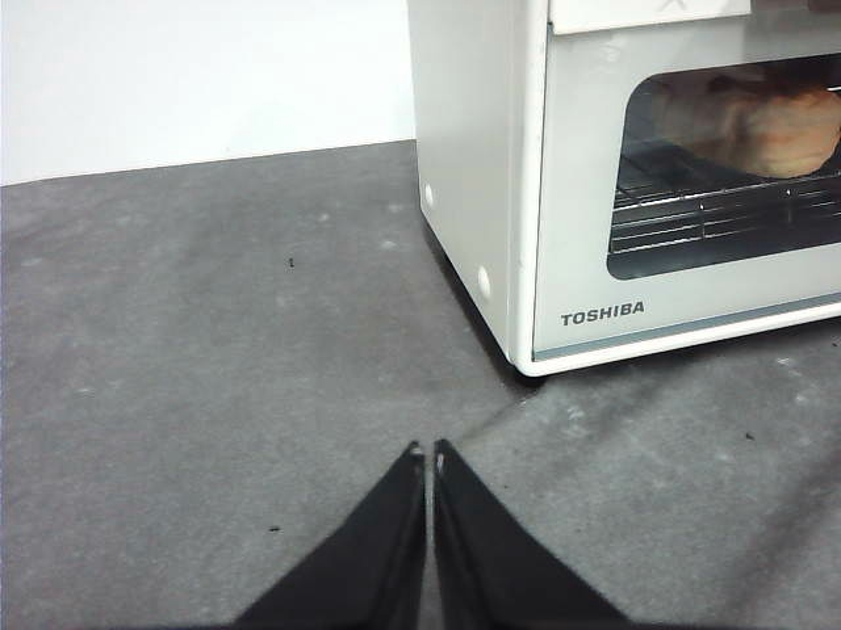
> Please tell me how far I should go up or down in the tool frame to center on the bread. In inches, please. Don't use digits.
two inches up
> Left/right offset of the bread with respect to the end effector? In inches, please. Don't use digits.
six inches right
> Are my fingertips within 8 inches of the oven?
yep
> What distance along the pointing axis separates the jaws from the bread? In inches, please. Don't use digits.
seven inches
